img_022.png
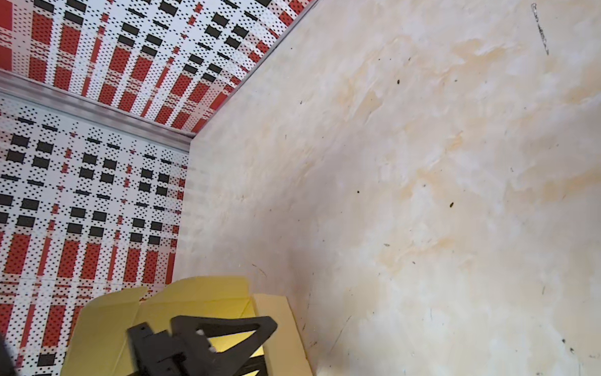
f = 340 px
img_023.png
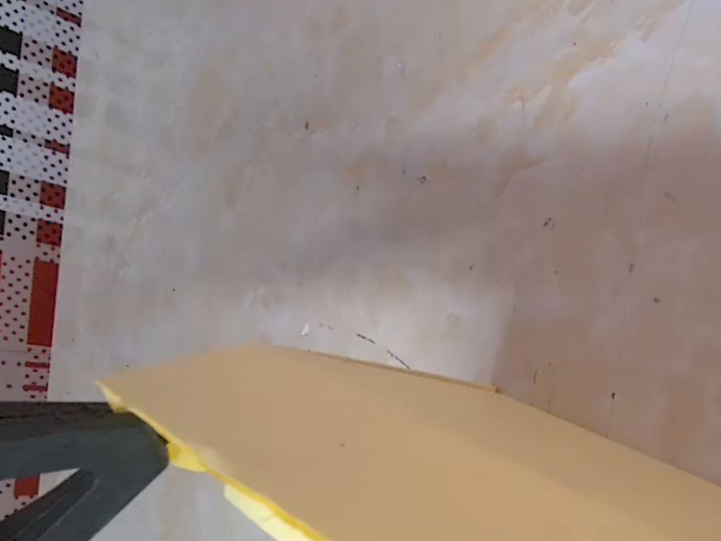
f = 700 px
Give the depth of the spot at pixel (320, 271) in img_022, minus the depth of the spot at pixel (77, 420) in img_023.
6.2 inches

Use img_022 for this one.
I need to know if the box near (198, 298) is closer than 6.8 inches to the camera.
no

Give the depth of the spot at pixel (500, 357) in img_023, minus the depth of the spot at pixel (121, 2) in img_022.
-13.9 inches

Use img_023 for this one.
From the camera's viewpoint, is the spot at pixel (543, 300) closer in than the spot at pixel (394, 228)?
yes

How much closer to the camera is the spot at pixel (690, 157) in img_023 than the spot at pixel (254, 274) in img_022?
9.9 inches

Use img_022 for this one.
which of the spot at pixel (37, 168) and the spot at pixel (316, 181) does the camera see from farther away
the spot at pixel (37, 168)

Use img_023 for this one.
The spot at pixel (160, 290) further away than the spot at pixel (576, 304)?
yes

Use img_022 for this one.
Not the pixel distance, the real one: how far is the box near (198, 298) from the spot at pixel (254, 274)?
5.3 inches

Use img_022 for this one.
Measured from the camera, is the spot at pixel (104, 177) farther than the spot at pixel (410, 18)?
yes

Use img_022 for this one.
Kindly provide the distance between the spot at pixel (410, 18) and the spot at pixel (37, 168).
29.8 inches

